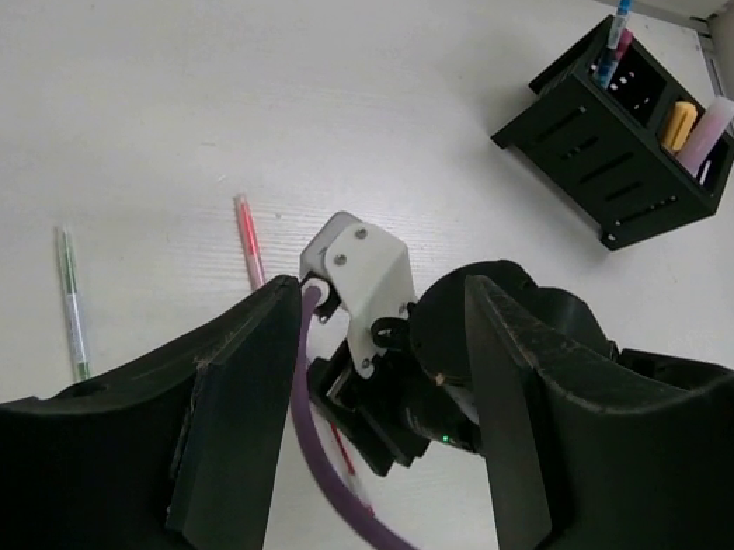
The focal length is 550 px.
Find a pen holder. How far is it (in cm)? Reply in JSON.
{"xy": [590, 136], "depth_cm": 50.8}
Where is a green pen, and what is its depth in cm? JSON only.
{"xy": [63, 239], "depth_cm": 38.5}
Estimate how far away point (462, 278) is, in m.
0.243
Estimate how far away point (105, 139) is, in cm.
41.8
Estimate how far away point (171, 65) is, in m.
0.459
